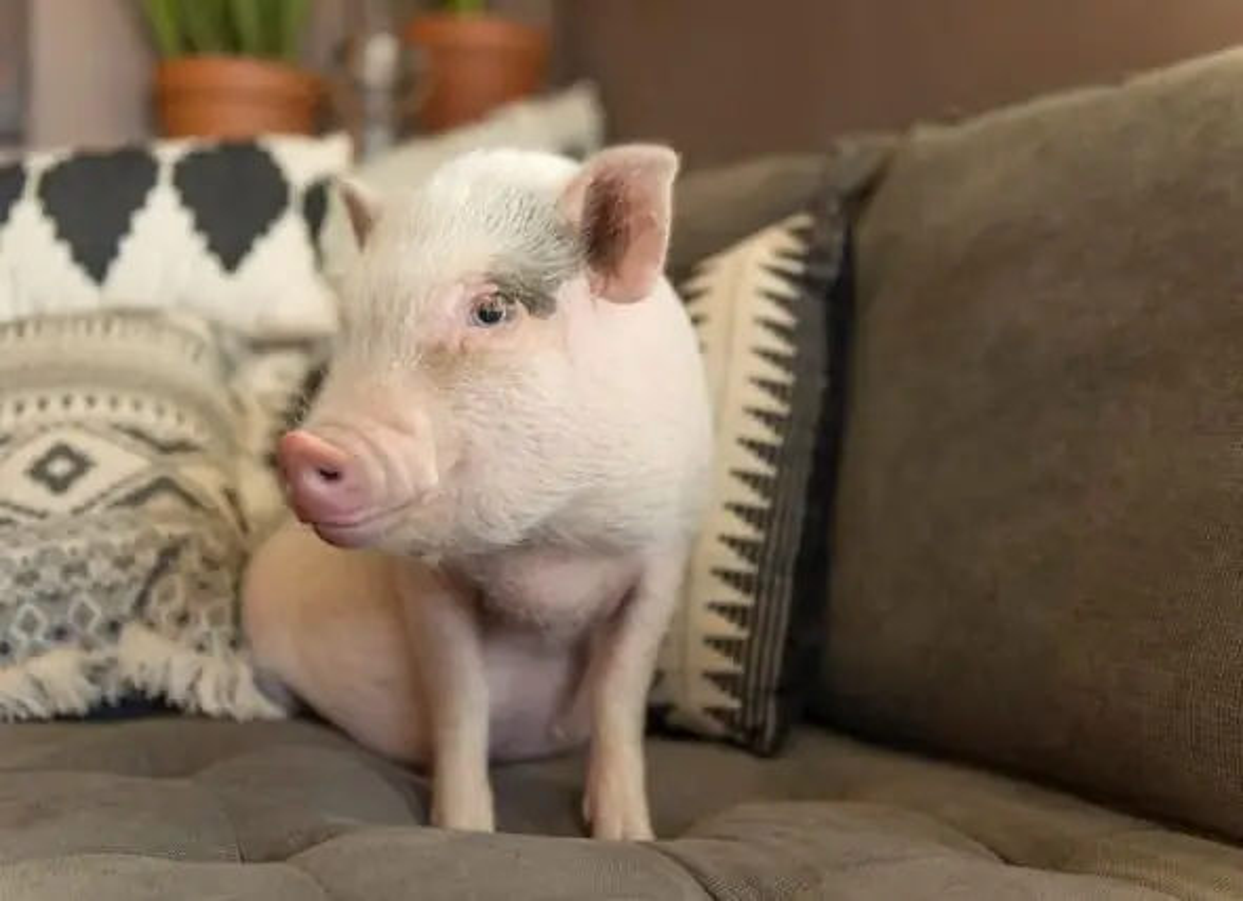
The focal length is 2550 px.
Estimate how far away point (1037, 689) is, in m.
1.633
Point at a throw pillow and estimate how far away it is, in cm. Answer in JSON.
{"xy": [761, 478], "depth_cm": 181.0}
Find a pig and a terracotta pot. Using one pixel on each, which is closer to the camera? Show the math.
Pig: pixel (496, 478), depth ≈ 144.0 cm
Terracotta pot: pixel (234, 97), depth ≈ 276.2 cm
Depths: 144.0 < 276.2
Closer to the camera: pig
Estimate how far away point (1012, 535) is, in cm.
166.9
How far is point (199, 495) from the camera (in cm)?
192.2
